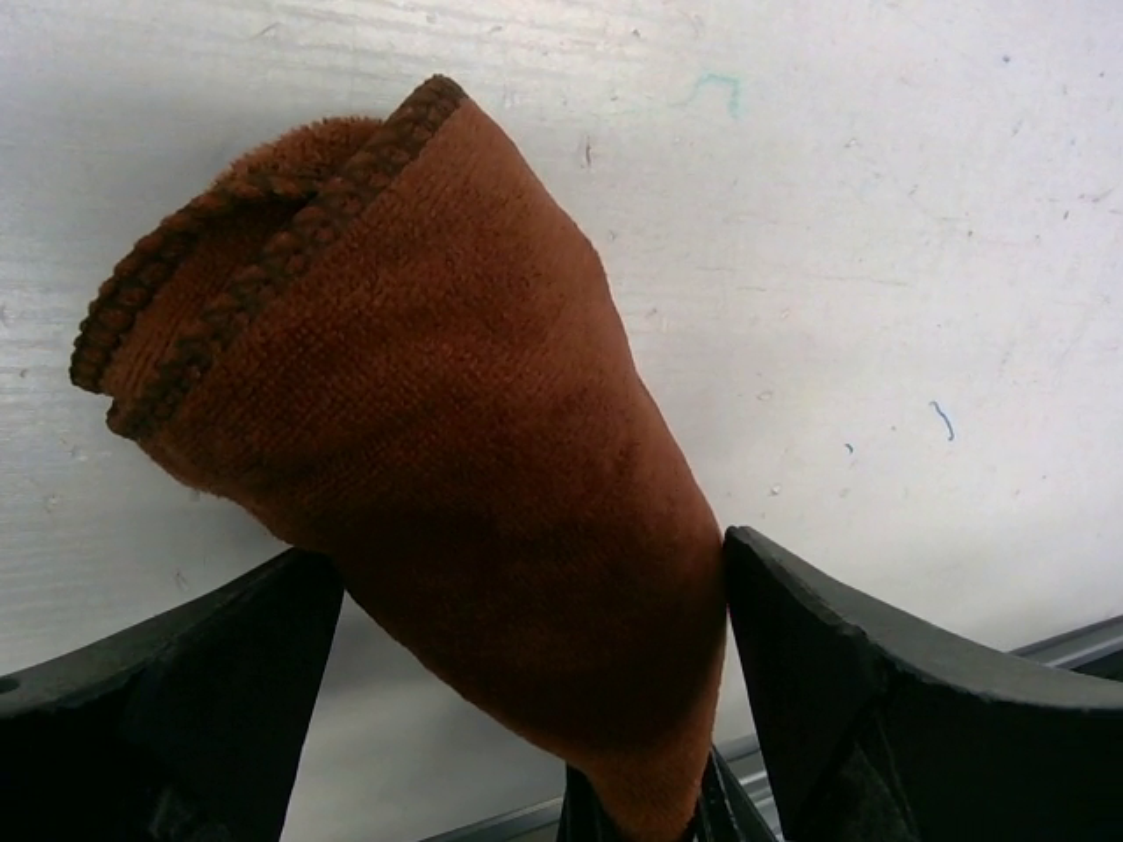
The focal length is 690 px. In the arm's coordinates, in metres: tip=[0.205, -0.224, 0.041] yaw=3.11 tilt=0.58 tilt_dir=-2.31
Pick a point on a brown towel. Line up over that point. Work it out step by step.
Brown towel: at (369, 346)
Spot straight below the gripper: (535, 539)
Gap right in the picture: about -0.034 m
Gap up in the picture: about 0.055 m
Picture right, in the arm's axes = (cos(yaw), sin(yaw)) = (cos(3.11), sin(3.11)) = (-1.000, 0.032)
Picture up, in the arm's axes = (-sin(yaw), cos(yaw)) = (-0.032, -1.000)
Move = gap right * picture right + gap up * picture up = -0.034 * (-1.000, 0.032) + 0.055 * (-0.032, -1.000) = (0.032, -0.056) m
New position = tip + move = (0.205, -0.224) + (0.032, -0.056) = (0.237, -0.280) m
Distance to move = sqrt(0.032^2 + (-0.056)^2) = 0.064 m
Already lined up (within 0.02 m)? 0.064 >= 0.02, so no
